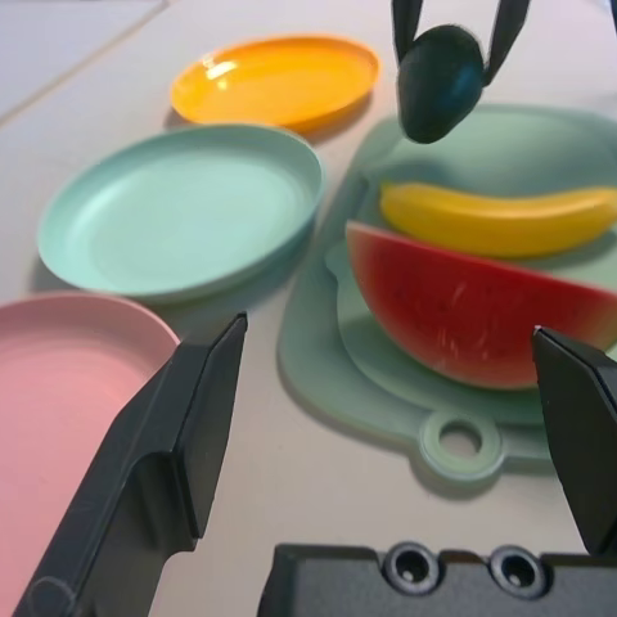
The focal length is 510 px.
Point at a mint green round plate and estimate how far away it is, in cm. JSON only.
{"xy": [180, 215], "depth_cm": 36.1}
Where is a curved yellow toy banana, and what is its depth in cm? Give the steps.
Pixel: (451, 219)
Edges: (385, 218), (613, 224)
Span in the image = sqrt((613 - 385)^2 + (224 - 218)^2) = 228 px
Real span ≈ 13.2 cm
Distance from the camera = focal length * real span / span in the image = 510 * 13.2 / 228 = 29.5 cm
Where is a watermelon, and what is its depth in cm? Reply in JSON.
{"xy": [465, 314], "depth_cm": 21.4}
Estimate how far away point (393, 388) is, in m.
0.241
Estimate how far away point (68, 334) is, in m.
0.282
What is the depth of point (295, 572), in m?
0.058
